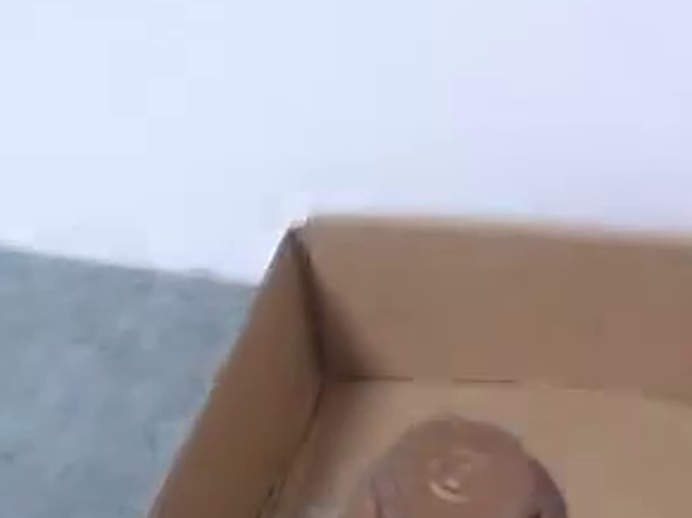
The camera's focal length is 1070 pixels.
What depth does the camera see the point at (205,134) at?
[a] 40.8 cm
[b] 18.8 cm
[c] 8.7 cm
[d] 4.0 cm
a

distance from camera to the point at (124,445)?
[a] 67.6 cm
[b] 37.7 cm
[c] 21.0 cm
b

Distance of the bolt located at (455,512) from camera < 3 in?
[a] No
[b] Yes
a

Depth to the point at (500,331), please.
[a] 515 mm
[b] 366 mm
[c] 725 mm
b

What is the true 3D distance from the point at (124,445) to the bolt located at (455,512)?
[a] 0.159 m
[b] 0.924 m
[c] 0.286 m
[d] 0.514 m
c

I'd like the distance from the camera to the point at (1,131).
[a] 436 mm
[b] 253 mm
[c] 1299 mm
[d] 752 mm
a

